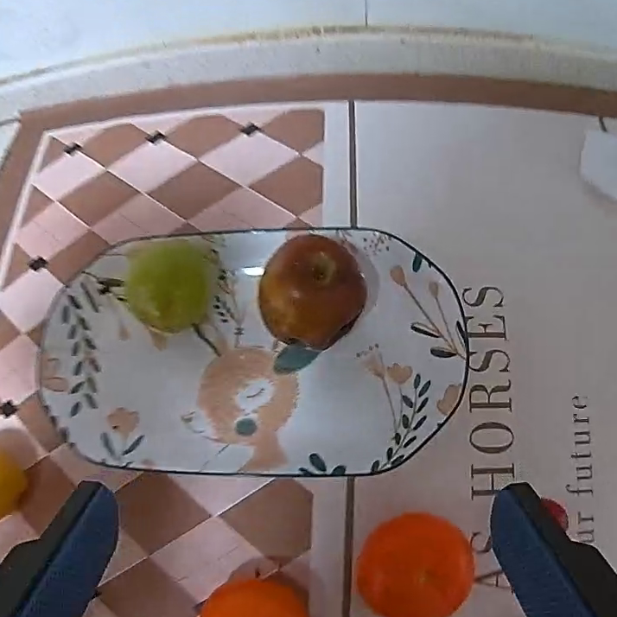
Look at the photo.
Grasp planning: width of the brownish apple? Answer: 61 mm
I want to know how far the plate is from the camera. Answer: 333 mm
The brownish apple seen at <313, 289> and the plate seen at <212, 398>: distance? Answer: 98 mm
